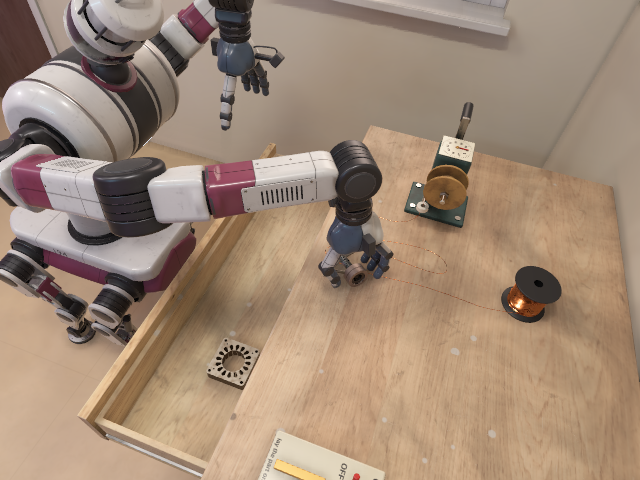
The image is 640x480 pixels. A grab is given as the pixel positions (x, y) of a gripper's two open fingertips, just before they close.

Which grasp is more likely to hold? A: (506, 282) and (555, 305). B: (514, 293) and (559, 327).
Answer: A

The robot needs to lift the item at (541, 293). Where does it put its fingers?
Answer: [[509, 278], [554, 308]]

